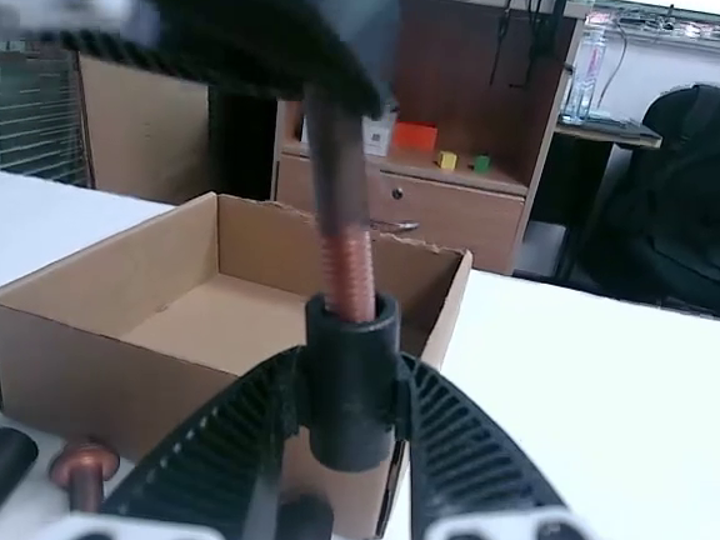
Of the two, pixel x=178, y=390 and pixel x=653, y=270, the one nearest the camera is pixel x=178, y=390.
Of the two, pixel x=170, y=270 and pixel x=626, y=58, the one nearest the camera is pixel x=170, y=270.
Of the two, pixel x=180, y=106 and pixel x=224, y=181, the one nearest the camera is pixel x=180, y=106.
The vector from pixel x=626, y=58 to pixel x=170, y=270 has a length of 145 centimetres.
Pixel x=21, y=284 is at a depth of 19 centimetres.
